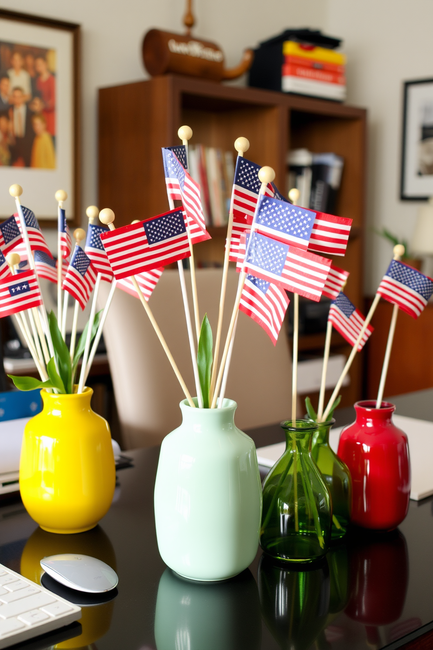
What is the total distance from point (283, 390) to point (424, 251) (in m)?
1.64

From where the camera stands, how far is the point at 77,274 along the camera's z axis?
77 cm

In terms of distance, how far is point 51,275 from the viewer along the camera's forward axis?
835 millimetres

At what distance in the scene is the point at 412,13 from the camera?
10.7 feet

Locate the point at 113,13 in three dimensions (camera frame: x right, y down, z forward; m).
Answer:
(-0.40, -1.22, 2.70)

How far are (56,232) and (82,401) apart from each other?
1978mm

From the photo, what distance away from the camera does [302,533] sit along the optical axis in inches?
27.3

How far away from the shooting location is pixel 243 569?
0.67 metres

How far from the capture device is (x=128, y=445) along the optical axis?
4.63ft

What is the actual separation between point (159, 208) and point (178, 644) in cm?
202

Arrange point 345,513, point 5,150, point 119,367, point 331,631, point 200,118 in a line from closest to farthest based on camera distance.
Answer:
point 331,631
point 345,513
point 119,367
point 5,150
point 200,118

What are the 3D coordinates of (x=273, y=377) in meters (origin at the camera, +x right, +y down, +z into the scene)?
(0.14, 0.12, 1.63)

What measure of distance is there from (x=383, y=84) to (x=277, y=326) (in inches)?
122

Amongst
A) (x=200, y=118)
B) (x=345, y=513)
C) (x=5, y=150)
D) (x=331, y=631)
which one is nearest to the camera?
(x=331, y=631)

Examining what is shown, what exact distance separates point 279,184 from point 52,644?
2.49m

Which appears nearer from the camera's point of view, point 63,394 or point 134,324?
point 63,394

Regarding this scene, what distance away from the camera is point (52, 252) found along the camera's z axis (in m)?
2.55

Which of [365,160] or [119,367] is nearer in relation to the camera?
[119,367]

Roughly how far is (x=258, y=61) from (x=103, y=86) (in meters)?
0.72

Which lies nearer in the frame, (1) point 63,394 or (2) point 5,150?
(1) point 63,394

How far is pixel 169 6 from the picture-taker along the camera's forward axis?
2.87 meters

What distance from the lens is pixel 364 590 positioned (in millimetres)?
659

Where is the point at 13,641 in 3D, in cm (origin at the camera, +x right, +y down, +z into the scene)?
(-16, 25, 55)
